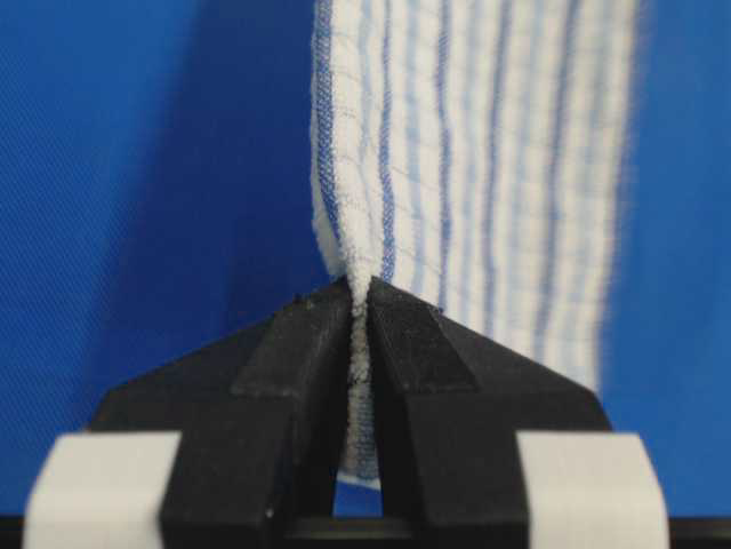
Input: What is the depth value of the point at (x=594, y=160) in millimetres? Return JSON.
Output: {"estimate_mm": 256}
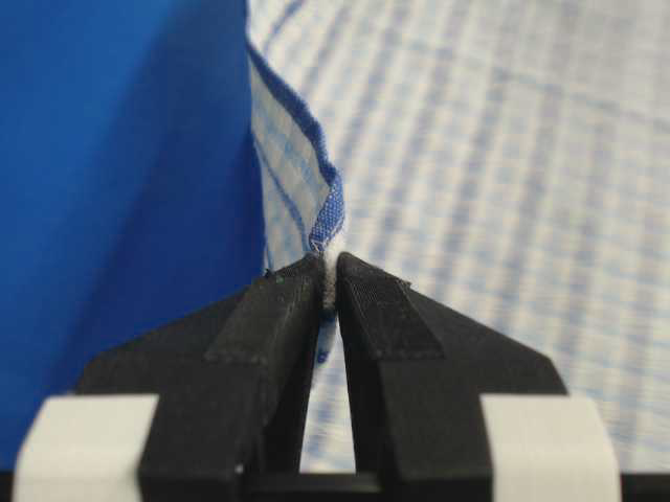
Input: What is the depth value of the point at (x=121, y=145) in millimetres? Return JSON.
Output: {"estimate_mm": 262}
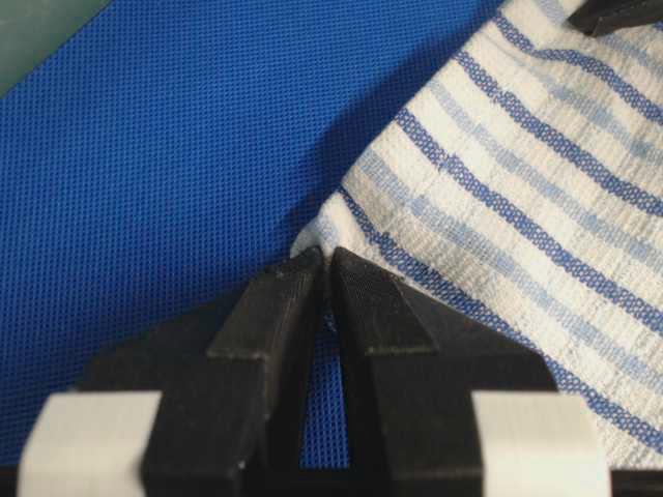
Input: What is the depth value of the point at (x=614, y=260) in millimetres? Return JSON.
Output: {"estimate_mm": 161}
